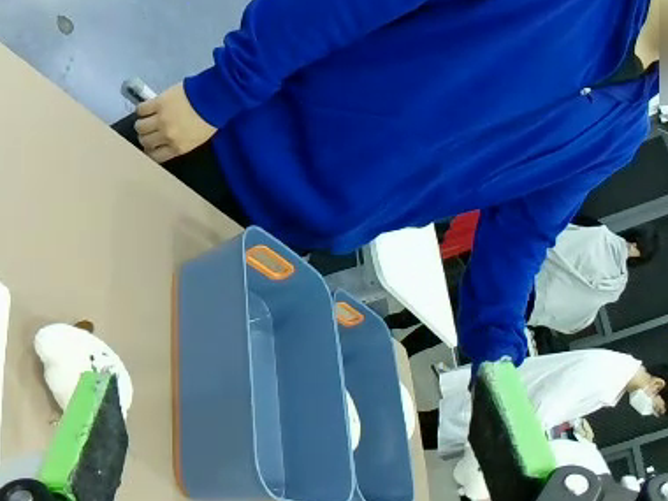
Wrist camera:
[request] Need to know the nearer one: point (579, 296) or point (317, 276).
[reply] Point (317, 276).
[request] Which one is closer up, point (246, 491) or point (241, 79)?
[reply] Point (246, 491).
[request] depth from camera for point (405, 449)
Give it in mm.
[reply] 867 millimetres.
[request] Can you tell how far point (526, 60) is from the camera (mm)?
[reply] 654 millimetres.
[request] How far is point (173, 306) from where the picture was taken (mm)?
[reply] 637 millimetres.
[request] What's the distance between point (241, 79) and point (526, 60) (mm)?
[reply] 314 millimetres.
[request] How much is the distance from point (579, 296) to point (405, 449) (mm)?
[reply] 2458 millimetres.
